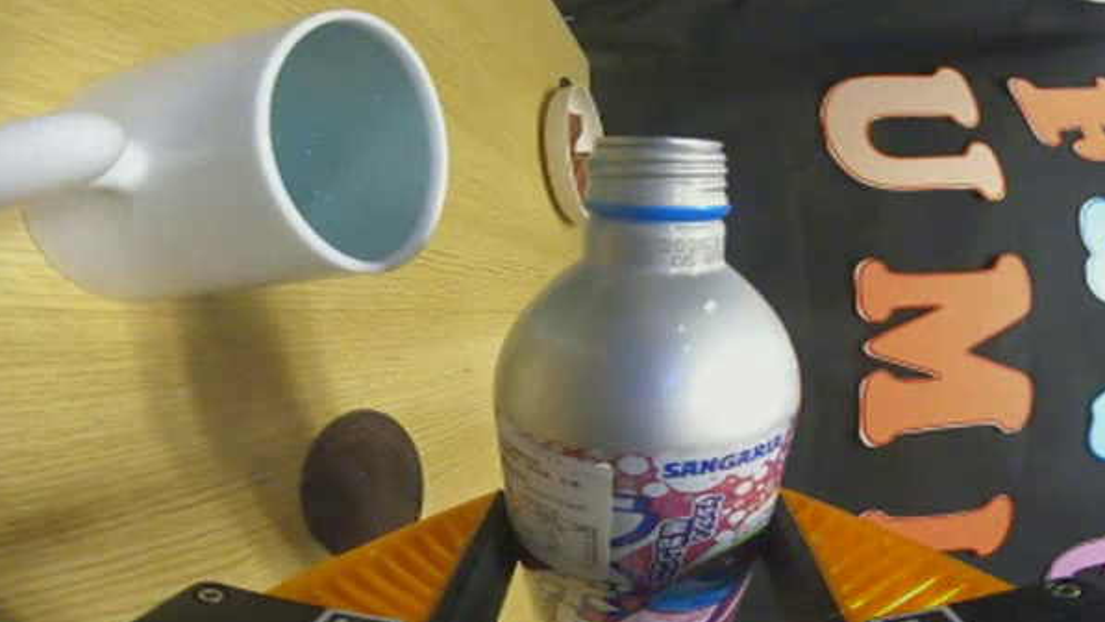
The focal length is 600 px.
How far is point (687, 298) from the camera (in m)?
0.112
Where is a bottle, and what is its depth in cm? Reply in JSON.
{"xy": [645, 382], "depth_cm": 10.4}
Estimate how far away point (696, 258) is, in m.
0.115
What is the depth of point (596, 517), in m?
0.111
